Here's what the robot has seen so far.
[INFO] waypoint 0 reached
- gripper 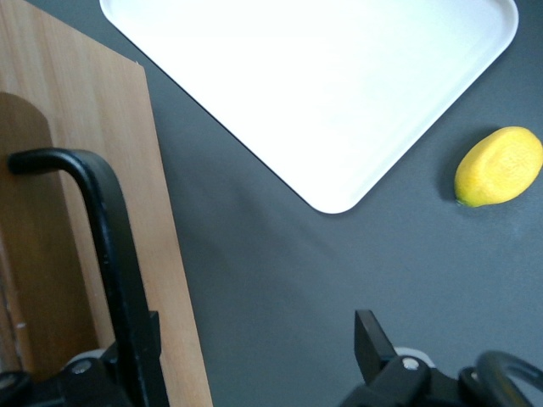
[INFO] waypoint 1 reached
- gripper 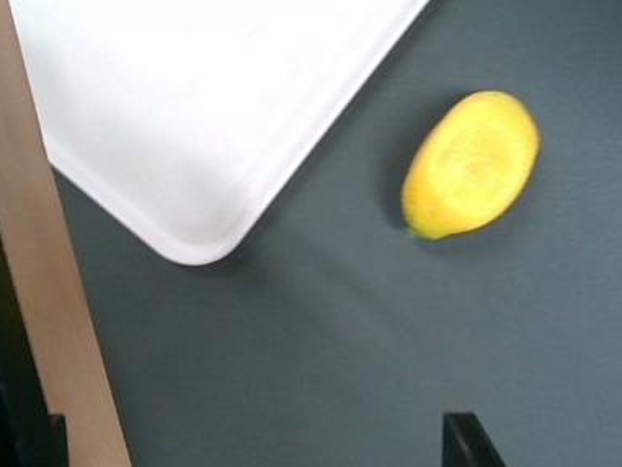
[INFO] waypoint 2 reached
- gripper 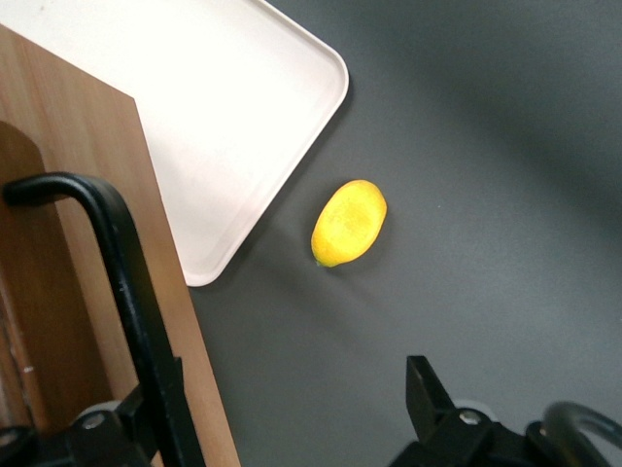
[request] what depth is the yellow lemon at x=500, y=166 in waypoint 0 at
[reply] 29.1 centimeters
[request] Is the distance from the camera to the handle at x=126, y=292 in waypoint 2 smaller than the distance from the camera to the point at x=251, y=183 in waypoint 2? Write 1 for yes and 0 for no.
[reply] 1
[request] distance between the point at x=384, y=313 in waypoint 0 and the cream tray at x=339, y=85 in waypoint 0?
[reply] 25.6 centimeters
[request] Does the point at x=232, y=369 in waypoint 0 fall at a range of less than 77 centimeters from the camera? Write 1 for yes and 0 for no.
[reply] 1
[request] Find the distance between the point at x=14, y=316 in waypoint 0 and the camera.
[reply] 10.9 centimeters
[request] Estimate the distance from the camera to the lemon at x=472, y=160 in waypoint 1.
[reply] 31.6 centimeters
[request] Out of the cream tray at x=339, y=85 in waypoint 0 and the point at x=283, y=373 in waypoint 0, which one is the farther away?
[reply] The point at x=283, y=373 in waypoint 0
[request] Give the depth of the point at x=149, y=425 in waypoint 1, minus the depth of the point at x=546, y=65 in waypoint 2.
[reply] 6.1 centimeters
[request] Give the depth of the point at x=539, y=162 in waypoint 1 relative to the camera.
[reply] 35.2 centimeters
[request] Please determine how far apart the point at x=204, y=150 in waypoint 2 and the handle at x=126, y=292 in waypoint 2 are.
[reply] 28.7 centimeters
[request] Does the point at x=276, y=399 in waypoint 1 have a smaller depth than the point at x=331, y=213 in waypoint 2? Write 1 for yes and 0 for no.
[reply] 0
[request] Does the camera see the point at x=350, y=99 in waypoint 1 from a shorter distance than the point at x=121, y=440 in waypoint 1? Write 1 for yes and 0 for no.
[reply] 0
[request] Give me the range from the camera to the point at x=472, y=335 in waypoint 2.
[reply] 36.2 centimeters
